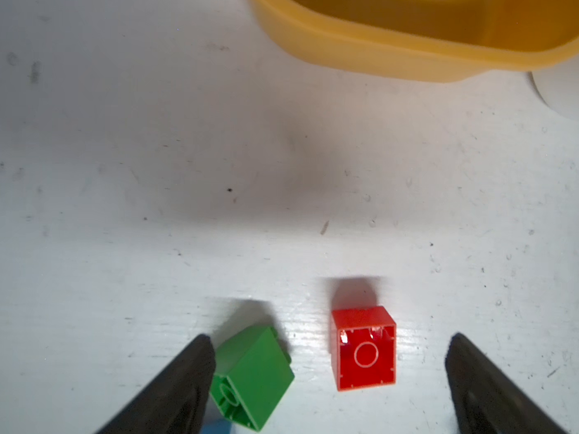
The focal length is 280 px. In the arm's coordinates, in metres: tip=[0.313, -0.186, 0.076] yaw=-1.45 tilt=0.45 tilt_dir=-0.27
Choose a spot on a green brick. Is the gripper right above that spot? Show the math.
Green brick: at (253, 375)
Where the gripper would land: (304, 276)
Gap right in the picture ≈ -0.027 m
Gap up in the picture ≈ -0.035 m
Picture right, in the arm's axes = (cos(yaw), sin(yaw)) = (cos(-1.45), sin(-1.45)) = (0.121, -0.993)
Picture up, in the arm's axes = (-sin(yaw), cos(yaw)) = (0.993, 0.121)
Move = gap right × picture right + gap up × picture up = -0.027 × (0.121, -0.993) + (-0.035) × (0.993, 0.121) = (-0.038, 0.023) m
Goal = tip + move = (0.313, -0.186) + (-0.038, 0.023) = (0.275, -0.163) m
Distance to move = √((-0.038)² + 0.023²) = 0.044 m
Lined up (within 0.02 m)? 0.044 ≥ 0.02, so no
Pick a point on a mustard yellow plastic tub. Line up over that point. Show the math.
Mustard yellow plastic tub: at (438, 14)
Where the gripper would land: (304, 276)
Gap right in the picture ≈ 0.077 m
Gap up in the picture ≈ 0.140 m
Picture right, in the arm's axes = (cos(yaw), sin(yaw)) = (cos(-1.45), sin(-1.45)) = (0.121, -0.993)
Picture up, in the arm's axes = (-sin(yaw), cos(yaw)) = (0.993, 0.121)
Move = gap right × picture right + gap up × picture up = 0.077 × (0.121, -0.993) + 0.140 × (0.993, 0.121) = (0.148, -0.060) m
Goal = tip + move = (0.313, -0.186) + (0.148, -0.060) = (0.461, -0.246) m
Distance to move = √(0.148² + (-0.060)²) = 0.160 m
Lined up to begin with (within 0.02 m)? 0.160 ≥ 0.02, so no
